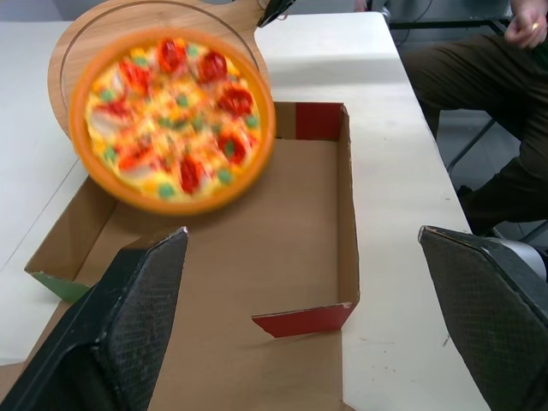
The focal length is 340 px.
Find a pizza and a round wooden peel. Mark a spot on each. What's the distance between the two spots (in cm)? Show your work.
Pizza: pixel (174, 122), depth ≈ 28.4 cm
Round wooden peel: pixel (231, 21), depth ≈ 33.3 cm
Difference in the image plane ≈ 12.0 cm
Depth difference = 33.3 - 28.4 = 4.9 cm
Straight-line distance = √(difference in the image plane² + depth difference²) = √(12.0² + 4.9²) = 13.0 cm
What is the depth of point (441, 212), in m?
0.294
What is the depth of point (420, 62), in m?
0.967
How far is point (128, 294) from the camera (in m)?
0.063
